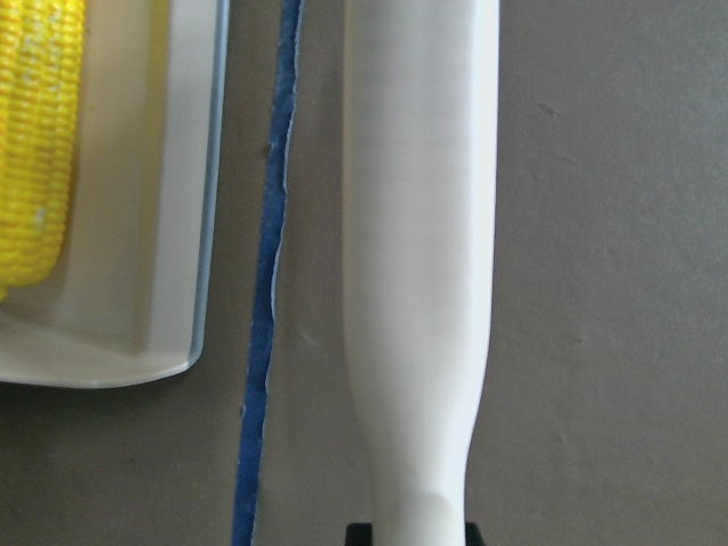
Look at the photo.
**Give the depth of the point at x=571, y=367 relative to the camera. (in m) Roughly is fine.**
0.22 m

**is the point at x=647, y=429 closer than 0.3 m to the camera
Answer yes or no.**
yes

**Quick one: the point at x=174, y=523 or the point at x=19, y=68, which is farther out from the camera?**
the point at x=174, y=523

